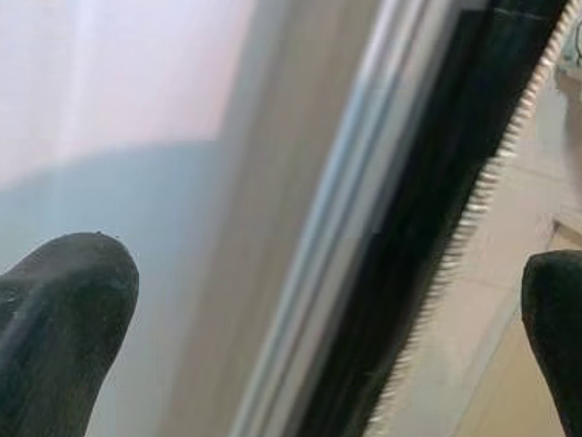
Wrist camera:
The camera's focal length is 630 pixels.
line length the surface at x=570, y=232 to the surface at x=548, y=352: 101.0 centimeters
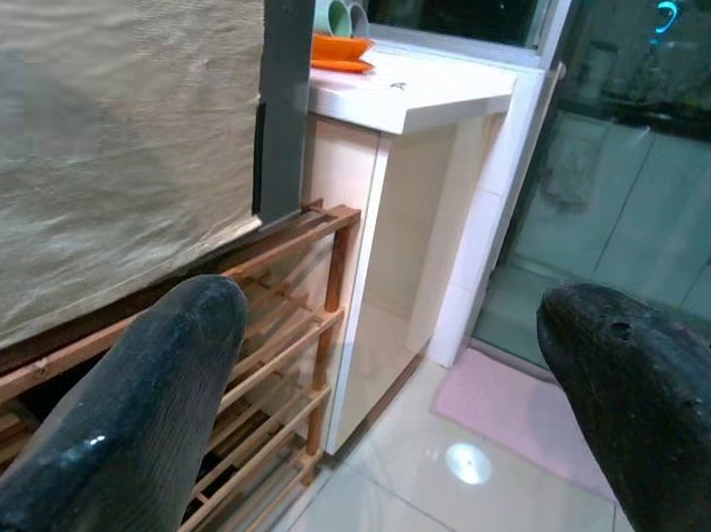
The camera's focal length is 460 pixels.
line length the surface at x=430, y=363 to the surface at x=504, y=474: 38.0 centimeters
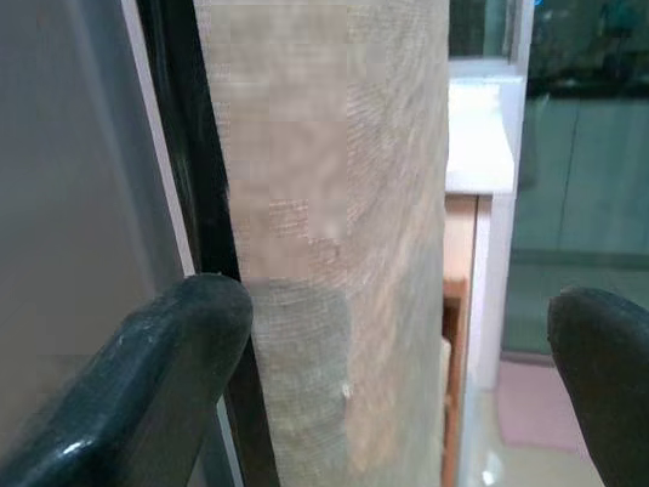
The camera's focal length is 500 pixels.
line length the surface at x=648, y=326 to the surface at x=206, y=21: 9.3 centimeters
